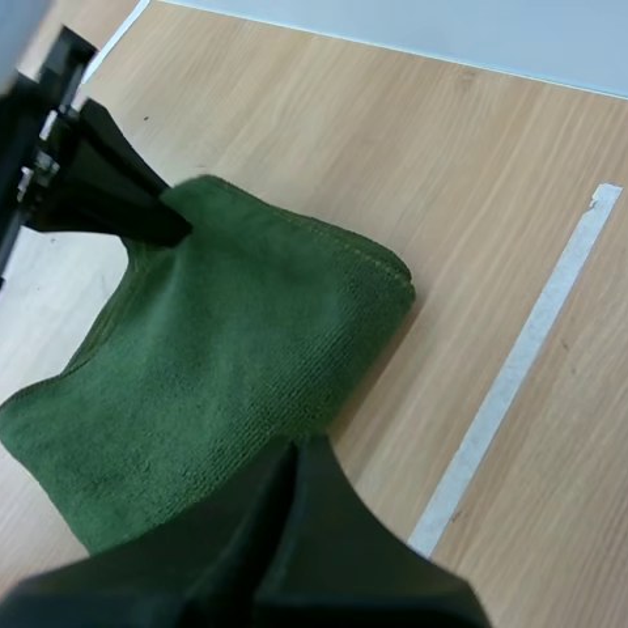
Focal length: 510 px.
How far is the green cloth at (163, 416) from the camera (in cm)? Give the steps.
Physical size ≈ 19.3 cm
Edge pixels: (76, 533), (312, 220)
Apparent size = √((312 − 76)² + (533 − 220)²) = 392 px
Depth = focal length × physical size / apparent size = 510 × 19.3 / 392 = 25.1 cm
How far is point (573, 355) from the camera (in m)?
0.244
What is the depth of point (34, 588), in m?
0.047
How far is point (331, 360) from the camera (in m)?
0.243
